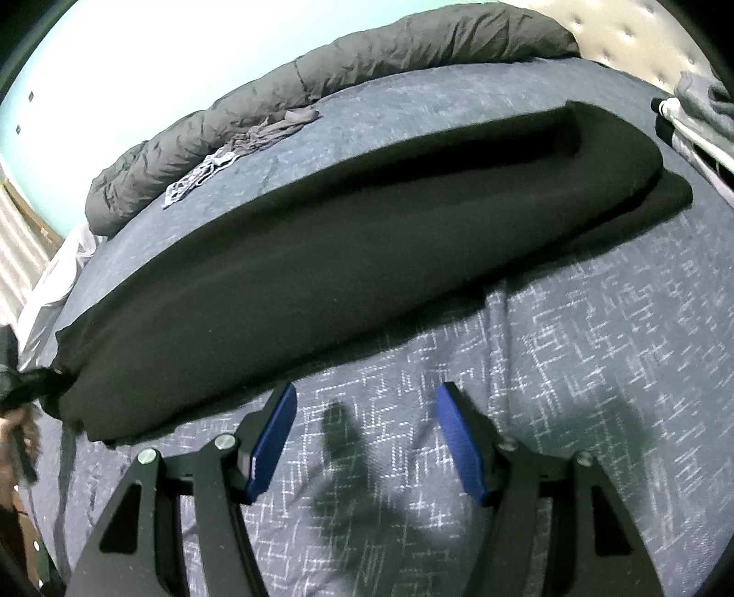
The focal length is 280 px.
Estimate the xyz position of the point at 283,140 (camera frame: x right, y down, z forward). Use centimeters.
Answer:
(-17.5, -36.9, 49.5)

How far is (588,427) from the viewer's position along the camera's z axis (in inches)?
3.57

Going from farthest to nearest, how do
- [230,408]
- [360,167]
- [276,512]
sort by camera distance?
[360,167], [230,408], [276,512]

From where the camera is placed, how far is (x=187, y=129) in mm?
605

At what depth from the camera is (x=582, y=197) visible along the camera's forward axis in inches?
5.04

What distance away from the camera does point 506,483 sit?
0.192 feet

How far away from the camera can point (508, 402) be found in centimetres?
11.5

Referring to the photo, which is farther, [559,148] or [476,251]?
[559,148]

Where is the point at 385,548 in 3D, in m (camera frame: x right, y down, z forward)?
(0.009, 0.107, 0.097)

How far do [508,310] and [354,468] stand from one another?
11.6 cm

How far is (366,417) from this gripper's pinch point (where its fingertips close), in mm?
20

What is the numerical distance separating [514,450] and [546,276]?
116 millimetres

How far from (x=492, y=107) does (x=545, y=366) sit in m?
0.393

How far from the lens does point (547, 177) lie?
0.164 metres

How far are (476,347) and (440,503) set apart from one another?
0.263 ft

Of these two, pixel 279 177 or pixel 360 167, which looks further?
pixel 279 177

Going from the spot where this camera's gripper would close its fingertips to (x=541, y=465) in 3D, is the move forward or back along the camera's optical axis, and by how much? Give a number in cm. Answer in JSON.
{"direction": "back", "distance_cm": 6.5}

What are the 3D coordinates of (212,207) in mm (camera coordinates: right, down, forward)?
(-252, -177, 389)

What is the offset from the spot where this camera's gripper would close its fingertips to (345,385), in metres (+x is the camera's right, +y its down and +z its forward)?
(-0.013, 0.003, 0.025)

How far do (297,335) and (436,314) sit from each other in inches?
3.12

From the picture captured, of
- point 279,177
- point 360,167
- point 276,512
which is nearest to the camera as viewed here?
point 276,512

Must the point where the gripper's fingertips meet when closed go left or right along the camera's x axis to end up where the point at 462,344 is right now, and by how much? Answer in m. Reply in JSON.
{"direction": "right", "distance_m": 0.050}

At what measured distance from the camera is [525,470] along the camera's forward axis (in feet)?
0.198

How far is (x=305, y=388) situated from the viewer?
16.1 cm

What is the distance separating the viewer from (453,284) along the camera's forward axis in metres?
0.146

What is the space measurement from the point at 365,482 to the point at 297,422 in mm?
53

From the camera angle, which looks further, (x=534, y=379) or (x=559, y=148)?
(x=559, y=148)
